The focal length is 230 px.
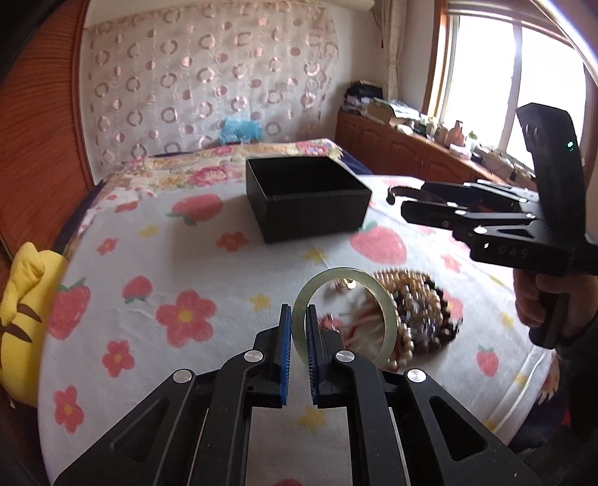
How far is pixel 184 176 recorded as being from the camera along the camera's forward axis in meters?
1.006

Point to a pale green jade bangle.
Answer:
(345,274)

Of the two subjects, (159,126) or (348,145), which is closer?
(159,126)

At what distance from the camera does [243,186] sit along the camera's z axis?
35.1 centimetres

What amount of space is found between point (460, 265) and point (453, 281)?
44 mm

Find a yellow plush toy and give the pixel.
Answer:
(22, 317)

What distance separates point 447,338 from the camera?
0.535ft

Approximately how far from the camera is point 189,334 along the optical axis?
0.531 ft

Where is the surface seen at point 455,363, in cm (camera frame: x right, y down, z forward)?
(14.2, 9.9, 15.5)

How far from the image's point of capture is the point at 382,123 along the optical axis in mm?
1546

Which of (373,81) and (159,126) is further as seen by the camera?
(373,81)

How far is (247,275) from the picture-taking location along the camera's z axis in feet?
0.705

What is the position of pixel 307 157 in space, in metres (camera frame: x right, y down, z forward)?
(0.013, -0.144, 0.323)

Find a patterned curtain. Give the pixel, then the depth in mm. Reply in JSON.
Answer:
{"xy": [209, 74], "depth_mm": 1367}

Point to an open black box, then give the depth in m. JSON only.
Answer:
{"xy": [306, 198], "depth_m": 0.226}

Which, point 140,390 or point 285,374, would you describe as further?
point 140,390

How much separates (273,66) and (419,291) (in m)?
2.147

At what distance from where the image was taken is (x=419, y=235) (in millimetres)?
298

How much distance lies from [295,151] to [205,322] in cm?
133.5

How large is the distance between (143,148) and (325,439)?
2.241 meters

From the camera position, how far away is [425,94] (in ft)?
4.617

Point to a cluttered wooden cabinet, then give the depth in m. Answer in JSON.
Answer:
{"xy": [411, 149], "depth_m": 1.368}
